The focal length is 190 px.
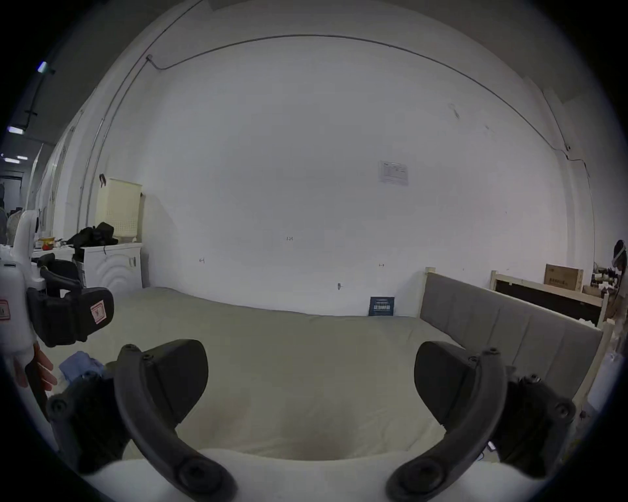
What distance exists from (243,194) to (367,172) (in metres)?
0.840

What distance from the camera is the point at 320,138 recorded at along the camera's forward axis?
112.1cm

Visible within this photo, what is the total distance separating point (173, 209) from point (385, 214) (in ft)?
5.101

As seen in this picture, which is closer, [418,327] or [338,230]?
[418,327]

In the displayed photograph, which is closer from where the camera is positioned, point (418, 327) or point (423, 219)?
point (418, 327)

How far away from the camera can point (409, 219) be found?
1.141 m

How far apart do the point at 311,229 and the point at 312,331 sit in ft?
1.976

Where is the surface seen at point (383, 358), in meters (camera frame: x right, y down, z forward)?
(0.277, 0.429, 0.635)

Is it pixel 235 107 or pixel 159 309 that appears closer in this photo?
pixel 159 309

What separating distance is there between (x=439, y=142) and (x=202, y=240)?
77.06 inches

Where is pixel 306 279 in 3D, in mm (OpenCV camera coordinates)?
(-48, 180, 1165)

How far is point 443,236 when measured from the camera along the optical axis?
1.143m

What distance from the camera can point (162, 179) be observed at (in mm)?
1146

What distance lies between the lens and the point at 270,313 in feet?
3.446

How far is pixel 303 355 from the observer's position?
25.70 inches

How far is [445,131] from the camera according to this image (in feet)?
3.597

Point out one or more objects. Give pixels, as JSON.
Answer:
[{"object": "crumpled blue cloth", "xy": [80, 365]}]

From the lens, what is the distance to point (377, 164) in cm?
112.5
